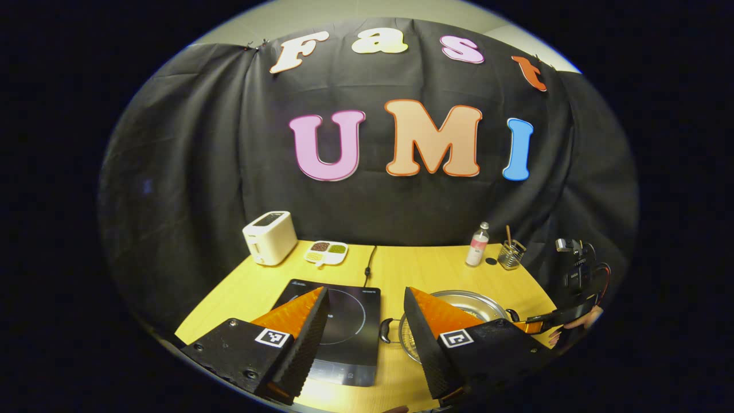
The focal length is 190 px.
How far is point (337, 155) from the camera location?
2.022ft

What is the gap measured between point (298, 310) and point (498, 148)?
28.85 inches

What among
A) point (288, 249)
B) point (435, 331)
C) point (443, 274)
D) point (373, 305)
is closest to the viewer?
point (435, 331)

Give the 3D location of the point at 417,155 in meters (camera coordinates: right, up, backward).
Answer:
(0.166, 0.206, -0.563)

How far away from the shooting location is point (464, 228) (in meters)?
0.67

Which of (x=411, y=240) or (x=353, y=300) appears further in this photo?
(x=411, y=240)

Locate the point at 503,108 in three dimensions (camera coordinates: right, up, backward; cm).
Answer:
(49.2, 42.1, -42.2)

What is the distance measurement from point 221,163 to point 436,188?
0.88 m

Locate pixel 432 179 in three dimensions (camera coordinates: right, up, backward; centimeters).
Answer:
(22.3, 12.2, -59.7)

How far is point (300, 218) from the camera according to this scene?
74.0 cm

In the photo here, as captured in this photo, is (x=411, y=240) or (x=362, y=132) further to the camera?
(x=411, y=240)

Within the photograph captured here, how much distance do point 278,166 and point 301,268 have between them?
456 mm

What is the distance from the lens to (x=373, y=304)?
0.37m

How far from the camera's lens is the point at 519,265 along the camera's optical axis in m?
0.50

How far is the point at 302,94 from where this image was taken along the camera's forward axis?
534 mm

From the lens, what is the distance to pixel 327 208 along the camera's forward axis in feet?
2.31

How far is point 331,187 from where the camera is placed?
666 millimetres

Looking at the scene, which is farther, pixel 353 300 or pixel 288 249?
pixel 288 249

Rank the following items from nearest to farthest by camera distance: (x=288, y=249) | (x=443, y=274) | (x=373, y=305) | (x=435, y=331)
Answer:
(x=435, y=331) < (x=373, y=305) < (x=443, y=274) < (x=288, y=249)

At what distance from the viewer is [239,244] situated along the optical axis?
705mm

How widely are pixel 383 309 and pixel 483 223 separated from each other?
0.43m

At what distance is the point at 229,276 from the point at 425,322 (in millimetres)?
689

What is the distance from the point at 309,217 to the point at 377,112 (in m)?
0.53
